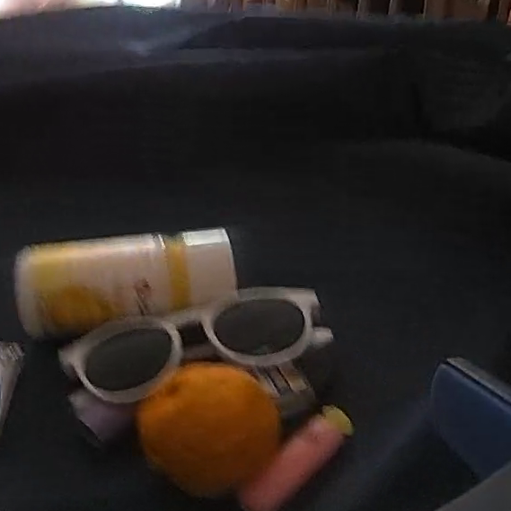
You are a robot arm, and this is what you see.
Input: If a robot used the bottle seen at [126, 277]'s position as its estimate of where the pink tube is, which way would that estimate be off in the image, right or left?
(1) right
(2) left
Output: 2
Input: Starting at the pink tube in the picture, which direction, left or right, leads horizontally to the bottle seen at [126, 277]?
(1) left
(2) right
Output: 1
